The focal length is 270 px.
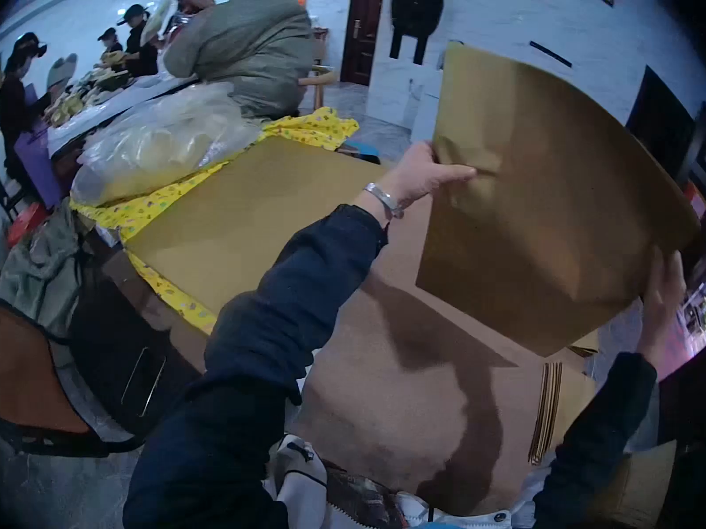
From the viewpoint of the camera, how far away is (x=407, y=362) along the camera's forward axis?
1.718 ft

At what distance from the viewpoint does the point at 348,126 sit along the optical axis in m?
1.041

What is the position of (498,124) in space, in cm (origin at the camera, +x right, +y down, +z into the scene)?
(17.4, -16.4, 25.5)

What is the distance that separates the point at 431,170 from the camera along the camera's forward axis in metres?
0.298

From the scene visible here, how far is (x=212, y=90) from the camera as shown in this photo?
0.685 meters

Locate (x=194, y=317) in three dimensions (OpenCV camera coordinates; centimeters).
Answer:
(-29.3, 9.8, 43.3)

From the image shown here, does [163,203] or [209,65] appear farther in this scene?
[209,65]

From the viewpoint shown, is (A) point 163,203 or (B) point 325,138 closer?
(A) point 163,203

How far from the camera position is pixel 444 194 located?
1.120ft

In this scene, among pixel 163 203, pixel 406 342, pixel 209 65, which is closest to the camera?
pixel 406 342

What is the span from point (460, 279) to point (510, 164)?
9.23 inches

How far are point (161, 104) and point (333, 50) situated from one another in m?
4.156

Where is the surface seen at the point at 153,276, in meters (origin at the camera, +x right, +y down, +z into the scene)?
(-0.431, 0.025, 0.473)

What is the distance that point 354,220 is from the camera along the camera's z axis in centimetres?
29.4

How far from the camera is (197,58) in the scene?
719 millimetres

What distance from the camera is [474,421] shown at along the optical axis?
445mm

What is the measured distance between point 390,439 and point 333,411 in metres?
0.118

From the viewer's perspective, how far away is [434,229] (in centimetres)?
42.0

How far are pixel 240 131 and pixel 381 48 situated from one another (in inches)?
89.71

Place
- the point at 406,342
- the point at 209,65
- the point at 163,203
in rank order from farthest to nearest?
the point at 209,65 > the point at 163,203 > the point at 406,342

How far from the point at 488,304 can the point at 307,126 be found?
3.058 feet

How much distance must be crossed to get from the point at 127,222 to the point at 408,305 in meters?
0.770
